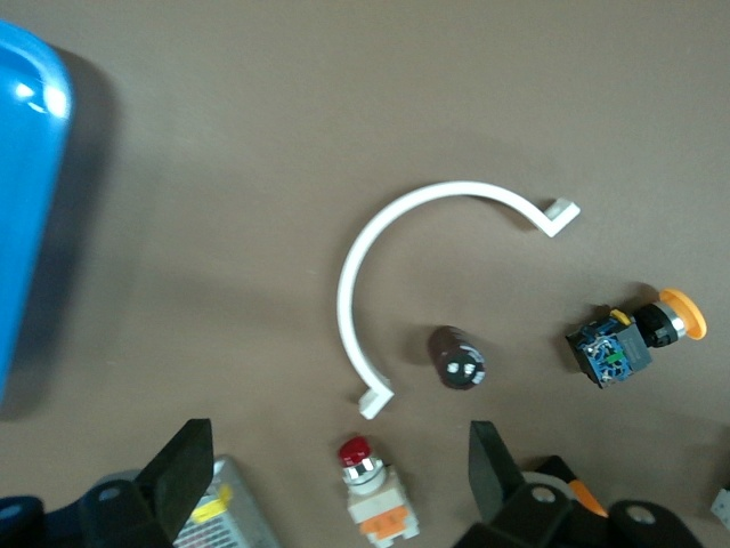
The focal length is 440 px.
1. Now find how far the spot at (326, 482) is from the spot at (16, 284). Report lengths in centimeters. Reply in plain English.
A string stretched from the spot at (16, 284) to the spot at (326, 482) would measure 25.0 cm.
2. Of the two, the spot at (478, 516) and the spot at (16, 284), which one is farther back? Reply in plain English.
Looking at the spot at (478, 516) and the spot at (16, 284), the one further back is the spot at (478, 516).
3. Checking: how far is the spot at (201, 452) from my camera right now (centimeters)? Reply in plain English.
Seen from the camera, the spot at (201, 452) lies at a depth of 14.2 cm.
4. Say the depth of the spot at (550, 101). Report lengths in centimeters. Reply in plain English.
The photo places the spot at (550, 101) at a depth of 29.1 cm.
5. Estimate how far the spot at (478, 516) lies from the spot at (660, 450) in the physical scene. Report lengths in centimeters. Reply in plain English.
A string stretched from the spot at (660, 450) to the spot at (478, 516) would measure 14.9 cm.
